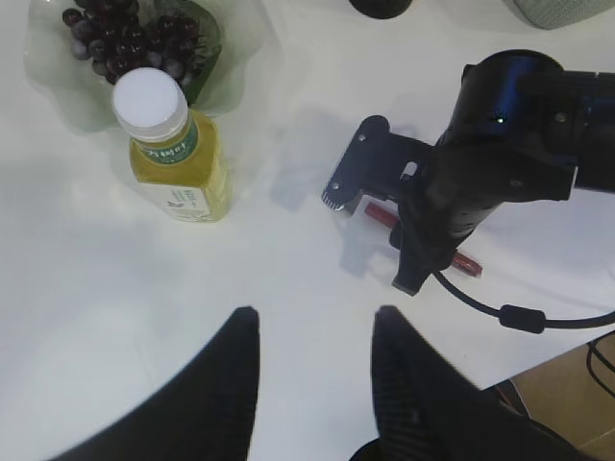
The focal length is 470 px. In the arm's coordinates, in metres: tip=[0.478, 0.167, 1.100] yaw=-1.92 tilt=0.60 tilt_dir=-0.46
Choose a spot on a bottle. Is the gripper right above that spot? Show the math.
Bottle: pixel (178, 165)
Going straight down, the gripper lands at: (285, 326)
Offset right in the image: about -0.080 m
Offset up in the image: about 0.110 m
Image right, in the arm's axes = (cos(yaw), sin(yaw)) = (cos(-1.92), sin(-1.92)) = (-0.342, -0.940)
Image up, in the arm's axes = (-sin(yaw), cos(yaw)) = (0.940, -0.342)
Move = offset right * image right + offset up * image up = -0.080 * (-0.342, -0.940) + 0.110 * (0.940, -0.342) = (0.131, 0.038) m
Goal = tip + move = (0.478, 0.167) + (0.131, 0.038) = (0.609, 0.205) m
Length of the move = sqrt(0.131^2 + 0.038^2) = 0.136 m
Lined up (within 0.02 m)? 0.136 >= 0.02, so no
